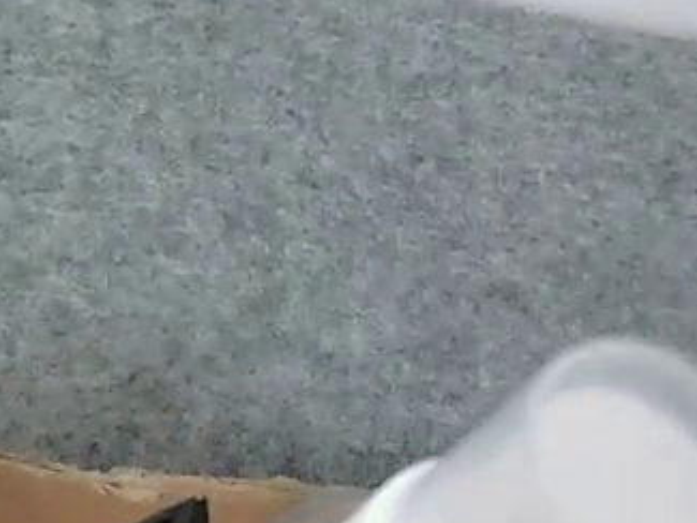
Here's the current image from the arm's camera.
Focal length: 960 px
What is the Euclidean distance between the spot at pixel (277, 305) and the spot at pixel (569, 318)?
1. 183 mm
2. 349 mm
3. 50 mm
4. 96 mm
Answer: 4. 96 mm
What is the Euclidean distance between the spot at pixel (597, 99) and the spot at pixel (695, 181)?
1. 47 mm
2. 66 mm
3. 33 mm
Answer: 1. 47 mm
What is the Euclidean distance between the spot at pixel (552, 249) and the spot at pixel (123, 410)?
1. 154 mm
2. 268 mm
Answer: 1. 154 mm
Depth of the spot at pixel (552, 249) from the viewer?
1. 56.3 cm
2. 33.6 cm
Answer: 2. 33.6 cm
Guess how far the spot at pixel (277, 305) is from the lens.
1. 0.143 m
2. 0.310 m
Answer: 2. 0.310 m
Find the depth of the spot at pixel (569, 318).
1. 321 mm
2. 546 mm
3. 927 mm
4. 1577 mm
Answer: 1. 321 mm
